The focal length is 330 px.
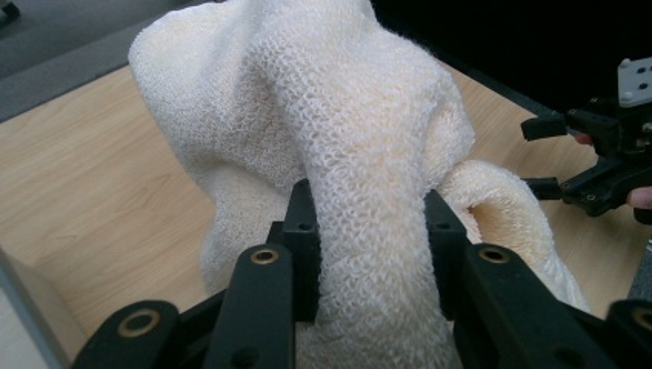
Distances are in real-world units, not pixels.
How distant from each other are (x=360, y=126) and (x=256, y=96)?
3.4 centimetres

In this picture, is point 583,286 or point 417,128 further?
point 583,286

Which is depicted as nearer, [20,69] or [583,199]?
[583,199]

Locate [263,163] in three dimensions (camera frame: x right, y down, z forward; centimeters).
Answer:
(-2.1, -0.7, 11.4)

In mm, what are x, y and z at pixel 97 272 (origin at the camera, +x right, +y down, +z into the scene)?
(-197, 78, 287)

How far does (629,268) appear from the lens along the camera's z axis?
12.68 inches

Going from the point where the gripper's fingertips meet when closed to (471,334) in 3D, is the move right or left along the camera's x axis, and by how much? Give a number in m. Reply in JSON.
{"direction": "right", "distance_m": 0.021}

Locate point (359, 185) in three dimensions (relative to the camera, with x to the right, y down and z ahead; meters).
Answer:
(0.008, 0.000, 0.079)

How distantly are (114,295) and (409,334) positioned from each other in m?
0.290

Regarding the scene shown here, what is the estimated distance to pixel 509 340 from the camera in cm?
5.3

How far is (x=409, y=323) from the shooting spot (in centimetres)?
7.3

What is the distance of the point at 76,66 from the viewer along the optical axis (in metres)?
1.283

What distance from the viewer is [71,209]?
31.7cm

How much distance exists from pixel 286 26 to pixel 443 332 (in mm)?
85

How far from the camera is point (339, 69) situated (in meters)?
0.086

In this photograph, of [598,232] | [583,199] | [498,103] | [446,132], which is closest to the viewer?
[446,132]

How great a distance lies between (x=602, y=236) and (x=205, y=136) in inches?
15.90

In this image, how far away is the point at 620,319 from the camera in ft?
0.192

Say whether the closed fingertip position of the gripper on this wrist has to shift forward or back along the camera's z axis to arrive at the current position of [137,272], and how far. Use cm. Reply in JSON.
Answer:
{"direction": "forward", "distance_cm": 17.7}

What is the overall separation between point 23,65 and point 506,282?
5.760ft

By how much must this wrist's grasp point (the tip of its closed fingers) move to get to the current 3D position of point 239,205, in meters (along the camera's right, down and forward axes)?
(-0.043, 0.001, 0.014)

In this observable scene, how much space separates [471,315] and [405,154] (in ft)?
0.130

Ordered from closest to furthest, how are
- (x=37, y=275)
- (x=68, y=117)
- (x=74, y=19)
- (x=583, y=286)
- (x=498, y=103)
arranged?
(x=37, y=275), (x=583, y=286), (x=68, y=117), (x=498, y=103), (x=74, y=19)

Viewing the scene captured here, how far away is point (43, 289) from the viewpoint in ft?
0.788

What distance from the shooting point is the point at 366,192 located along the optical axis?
0.078m

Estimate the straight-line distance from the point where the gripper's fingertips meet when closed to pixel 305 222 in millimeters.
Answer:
33
